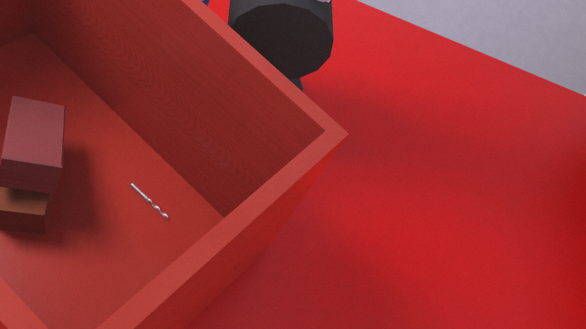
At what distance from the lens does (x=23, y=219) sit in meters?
0.52

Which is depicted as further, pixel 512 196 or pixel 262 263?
pixel 512 196

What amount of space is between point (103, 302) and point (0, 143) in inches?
7.75

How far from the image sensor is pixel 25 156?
1.606ft

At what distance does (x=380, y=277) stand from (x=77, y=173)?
0.34 metres

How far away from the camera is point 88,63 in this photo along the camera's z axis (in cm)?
61.7

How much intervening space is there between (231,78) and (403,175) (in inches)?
13.11

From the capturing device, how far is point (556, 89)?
93.4 cm

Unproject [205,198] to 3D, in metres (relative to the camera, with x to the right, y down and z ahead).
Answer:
(-0.094, 0.036, 0.617)

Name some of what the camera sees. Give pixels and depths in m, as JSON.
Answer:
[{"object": "block", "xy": [33, 146], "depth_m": 0.502}]

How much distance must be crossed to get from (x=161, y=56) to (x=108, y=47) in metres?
0.08

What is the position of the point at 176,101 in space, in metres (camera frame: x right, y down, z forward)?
(-0.111, -0.060, 0.547)

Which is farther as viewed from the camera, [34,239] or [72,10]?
[72,10]

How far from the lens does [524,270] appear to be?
0.72 metres

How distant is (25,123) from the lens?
1.709 feet

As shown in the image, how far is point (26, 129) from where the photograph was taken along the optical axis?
0.52 meters

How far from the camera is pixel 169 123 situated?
0.58m

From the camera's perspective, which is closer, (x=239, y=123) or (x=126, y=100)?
(x=239, y=123)
